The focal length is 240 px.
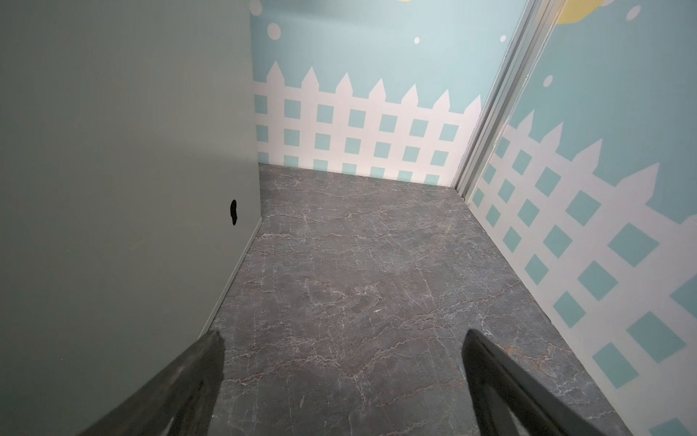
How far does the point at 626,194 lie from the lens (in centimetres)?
25.1

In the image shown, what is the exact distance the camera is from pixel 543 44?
36.5 cm

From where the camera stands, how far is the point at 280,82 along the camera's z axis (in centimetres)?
42.4

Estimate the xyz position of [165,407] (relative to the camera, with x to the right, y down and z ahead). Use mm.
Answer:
(-48, 50, 66)

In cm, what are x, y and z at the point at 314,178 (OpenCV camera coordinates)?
(-5.0, -5.0, 43.7)

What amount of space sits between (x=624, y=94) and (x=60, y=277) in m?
0.459

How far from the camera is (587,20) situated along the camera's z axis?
0.306 metres

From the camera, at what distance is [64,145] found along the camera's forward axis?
3.21 inches

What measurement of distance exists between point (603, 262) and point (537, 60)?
0.290 metres

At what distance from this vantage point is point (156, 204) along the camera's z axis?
12.8 cm

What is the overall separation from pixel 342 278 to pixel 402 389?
0.363 ft

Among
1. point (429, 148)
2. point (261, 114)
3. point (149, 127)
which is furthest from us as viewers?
point (429, 148)

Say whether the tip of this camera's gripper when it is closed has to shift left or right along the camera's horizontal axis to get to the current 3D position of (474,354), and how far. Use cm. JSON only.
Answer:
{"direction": "right", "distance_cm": 4.8}

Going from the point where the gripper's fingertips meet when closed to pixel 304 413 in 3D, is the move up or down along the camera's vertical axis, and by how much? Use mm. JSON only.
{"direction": "down", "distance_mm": 86}

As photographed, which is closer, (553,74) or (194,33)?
(194,33)

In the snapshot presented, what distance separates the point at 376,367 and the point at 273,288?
12.0cm

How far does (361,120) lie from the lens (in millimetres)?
460

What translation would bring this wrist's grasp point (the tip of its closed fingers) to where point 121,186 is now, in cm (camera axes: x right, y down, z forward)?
(-9.5, -5.9, 1.2)

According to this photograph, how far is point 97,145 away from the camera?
93 mm

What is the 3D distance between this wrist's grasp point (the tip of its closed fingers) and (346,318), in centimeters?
14.9

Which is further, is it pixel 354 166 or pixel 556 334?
pixel 354 166

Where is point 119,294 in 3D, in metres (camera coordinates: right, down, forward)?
(-0.103, 0.037, 0.112)

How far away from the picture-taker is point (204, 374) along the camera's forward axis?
0.271ft

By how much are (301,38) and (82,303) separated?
41.6cm

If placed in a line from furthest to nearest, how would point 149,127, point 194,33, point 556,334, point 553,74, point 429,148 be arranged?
point 429,148, point 553,74, point 556,334, point 194,33, point 149,127

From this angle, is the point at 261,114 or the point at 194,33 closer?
the point at 194,33

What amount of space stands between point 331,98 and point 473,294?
1.187 ft
